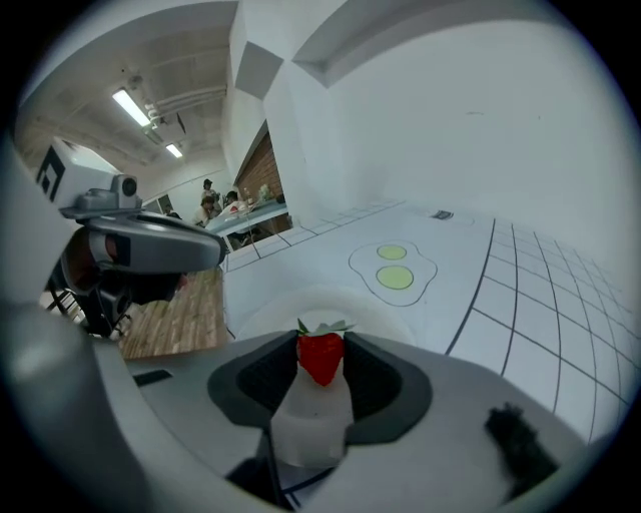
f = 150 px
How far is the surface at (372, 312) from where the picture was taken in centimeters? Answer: Around 13.5 cm.
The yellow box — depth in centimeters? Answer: This photo doesn't show any yellow box.
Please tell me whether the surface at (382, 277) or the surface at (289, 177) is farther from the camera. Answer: The surface at (289, 177), it's more distant.
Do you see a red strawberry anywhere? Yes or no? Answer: Yes.
